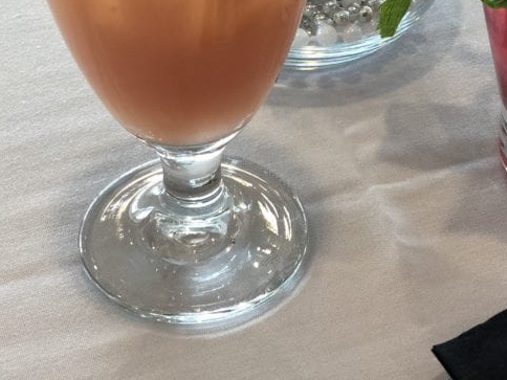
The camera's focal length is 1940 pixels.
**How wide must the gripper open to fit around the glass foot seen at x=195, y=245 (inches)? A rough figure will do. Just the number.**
3

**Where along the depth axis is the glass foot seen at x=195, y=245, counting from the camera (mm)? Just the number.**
591

